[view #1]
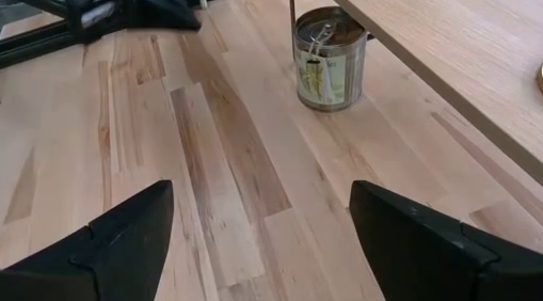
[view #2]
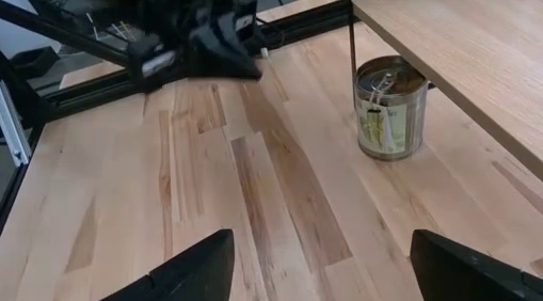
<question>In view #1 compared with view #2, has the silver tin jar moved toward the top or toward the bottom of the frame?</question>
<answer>toward the top</answer>
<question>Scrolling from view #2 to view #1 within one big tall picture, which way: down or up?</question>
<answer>down</answer>
